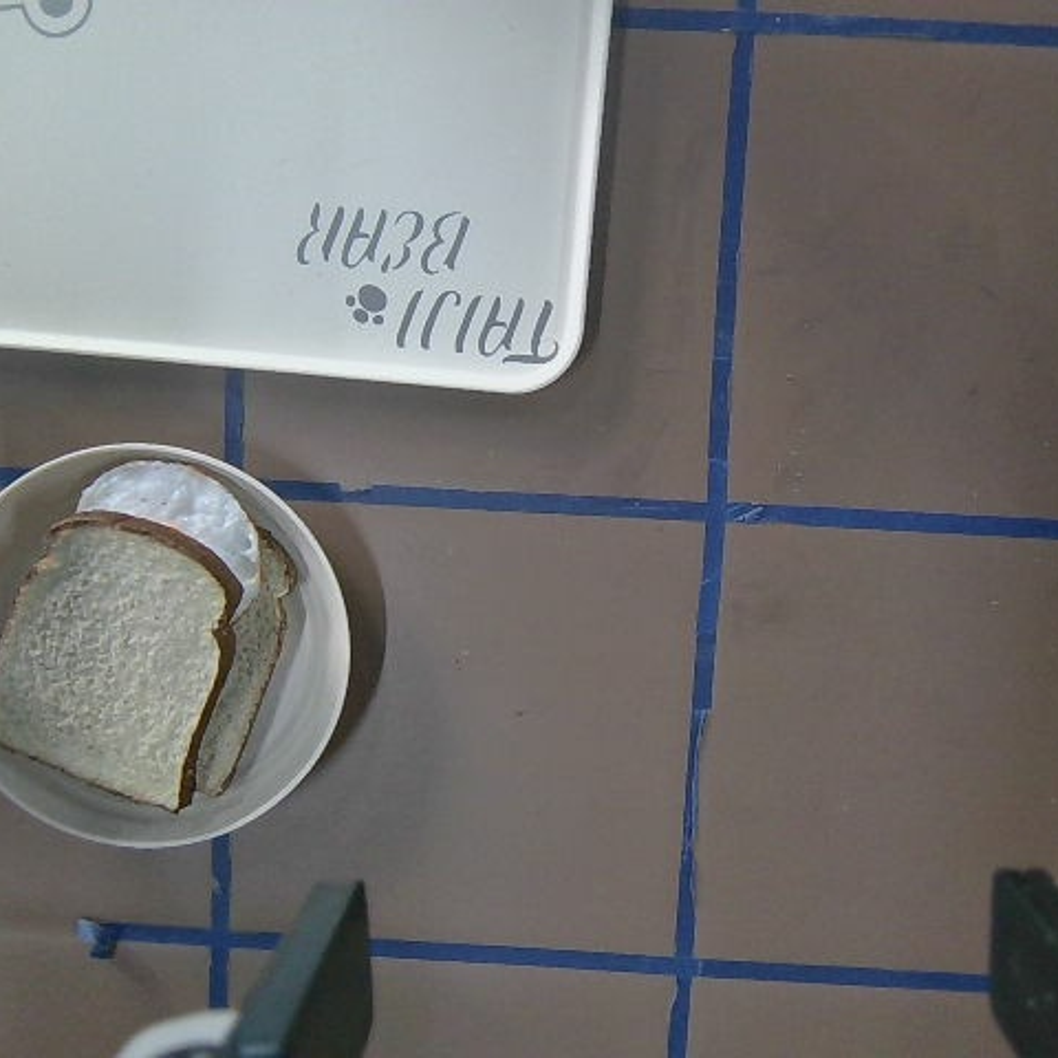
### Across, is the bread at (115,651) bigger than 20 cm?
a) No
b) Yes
a) No

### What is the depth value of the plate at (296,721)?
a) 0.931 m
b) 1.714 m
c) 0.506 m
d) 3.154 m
c) 0.506 m

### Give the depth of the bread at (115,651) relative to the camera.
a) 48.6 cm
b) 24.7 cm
a) 48.6 cm

